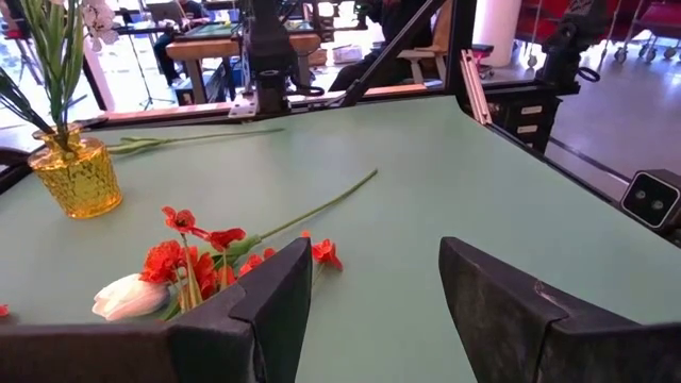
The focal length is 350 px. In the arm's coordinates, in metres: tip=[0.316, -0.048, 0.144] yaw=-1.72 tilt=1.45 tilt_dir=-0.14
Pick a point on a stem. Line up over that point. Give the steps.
Stem: at (351, 190)
Going straight down, the gripper lands: below the image
Offset right in the image ≈ -0.008 m
Offset up in the image ≈ 0.288 m
Image right, in the arm's axes = (cos(yaw), sin(yaw)) = (cos(-1.72), sin(-1.72)) = (-0.149, -0.989)
Image up, in the arm's axes = (-sin(yaw), cos(yaw)) = (0.989, -0.149)
Move = offset right * image right + offset up * image up = -0.008 * (-0.149, -0.989) + 0.288 * (0.989, -0.149) = (0.286, -0.035) m
Goal = tip + move = (0.316, -0.048) + (0.286, -0.035) = (0.602, -0.083) m
Length of the move = sqrt(0.286^2 + (-0.035)^2) = 0.288 m
Lined up before moving (within 0.02 m)? 0.288 >= 0.02, so no
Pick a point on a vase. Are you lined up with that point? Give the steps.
Vase: at (77, 175)
Going straight down, the gripper lands: below the image
Offset right in the image ≈ -0.310 m
Offset up in the image ≈ 0.255 m
Image right, in the arm's axes = (cos(yaw), sin(yaw)) = (cos(-1.72), sin(-1.72)) = (-0.149, -0.989)
Image up, in the arm's axes = (-sin(yaw), cos(yaw)) = (0.989, -0.149)
Move = offset right * image right + offset up * image up = -0.310 * (-0.149, -0.989) + 0.255 * (0.989, -0.149) = (0.298, 0.269) m
Goal = tip + move = (0.316, -0.048) + (0.298, 0.269) = (0.614, 0.221) m
Length of the move = sqrt(0.298^2 + 0.269^2) = 0.401 m
Lined up (within 0.02 m)? 0.401 >= 0.02, so no
